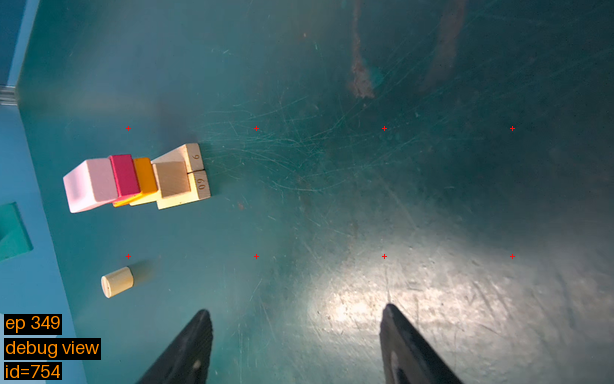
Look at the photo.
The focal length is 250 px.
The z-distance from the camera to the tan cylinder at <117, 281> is 13 in.
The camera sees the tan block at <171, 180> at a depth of 8 in.
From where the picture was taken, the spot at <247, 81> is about 8 in away.
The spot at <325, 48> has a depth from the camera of 6 in.
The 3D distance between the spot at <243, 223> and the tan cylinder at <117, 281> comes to 10 in.
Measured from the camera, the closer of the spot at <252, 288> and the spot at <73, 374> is the spot at <252, 288>.
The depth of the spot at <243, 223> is 9 in.
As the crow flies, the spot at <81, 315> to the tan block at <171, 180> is 22 in.
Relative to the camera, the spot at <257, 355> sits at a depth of 9 in.
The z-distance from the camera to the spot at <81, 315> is 21 in.
